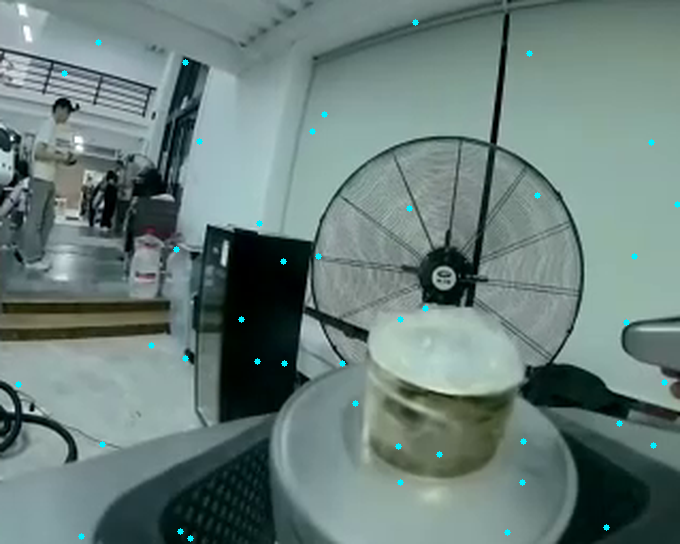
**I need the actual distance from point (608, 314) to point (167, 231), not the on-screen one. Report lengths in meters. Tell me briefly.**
4.19 metres or so.

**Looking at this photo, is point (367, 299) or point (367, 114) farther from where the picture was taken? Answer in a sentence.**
Point (367, 114) sits farther back.

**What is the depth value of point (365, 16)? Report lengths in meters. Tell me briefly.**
1.95 metres from the camera.

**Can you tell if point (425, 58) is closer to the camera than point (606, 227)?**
No

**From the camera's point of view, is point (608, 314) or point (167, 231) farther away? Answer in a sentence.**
Point (167, 231) lies farther out.

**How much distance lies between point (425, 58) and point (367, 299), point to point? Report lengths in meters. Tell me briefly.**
Looks like 1.86 metres.

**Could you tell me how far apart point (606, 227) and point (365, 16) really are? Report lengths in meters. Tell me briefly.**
Just about 2.16 metres.

